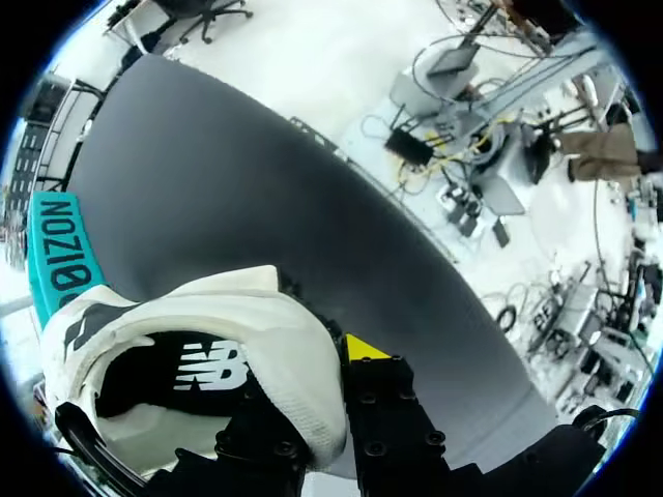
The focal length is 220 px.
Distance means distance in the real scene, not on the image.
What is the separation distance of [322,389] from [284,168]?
0.207 meters

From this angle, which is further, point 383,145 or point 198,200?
point 383,145

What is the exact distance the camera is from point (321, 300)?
22.7 centimetres

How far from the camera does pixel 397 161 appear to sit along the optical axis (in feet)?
2.716

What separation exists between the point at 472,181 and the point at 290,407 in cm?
105.1

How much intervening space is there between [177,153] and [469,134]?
1022mm

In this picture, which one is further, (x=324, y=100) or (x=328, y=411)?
(x=324, y=100)

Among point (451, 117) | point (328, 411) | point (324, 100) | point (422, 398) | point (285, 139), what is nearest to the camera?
point (328, 411)

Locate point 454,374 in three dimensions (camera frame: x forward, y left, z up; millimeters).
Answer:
(236, -166, -165)

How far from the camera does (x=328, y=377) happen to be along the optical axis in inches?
3.24

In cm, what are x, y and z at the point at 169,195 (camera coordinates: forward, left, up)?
(21.9, 21.4, 7.8)

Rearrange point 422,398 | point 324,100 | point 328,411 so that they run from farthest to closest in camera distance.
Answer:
point 324,100 → point 422,398 → point 328,411

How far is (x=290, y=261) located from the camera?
22.4 centimetres

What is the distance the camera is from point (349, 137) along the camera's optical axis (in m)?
0.839

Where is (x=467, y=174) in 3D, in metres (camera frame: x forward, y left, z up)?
(0.807, -0.606, 0.364)

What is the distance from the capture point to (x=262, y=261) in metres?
0.224

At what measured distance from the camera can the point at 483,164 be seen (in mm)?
735

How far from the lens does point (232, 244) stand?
22.3 cm

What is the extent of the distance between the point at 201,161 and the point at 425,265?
290 millimetres

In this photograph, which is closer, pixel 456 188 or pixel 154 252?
pixel 154 252

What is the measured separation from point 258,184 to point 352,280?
143 millimetres

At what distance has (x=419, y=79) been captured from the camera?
0.567 metres

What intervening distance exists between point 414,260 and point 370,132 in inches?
31.77
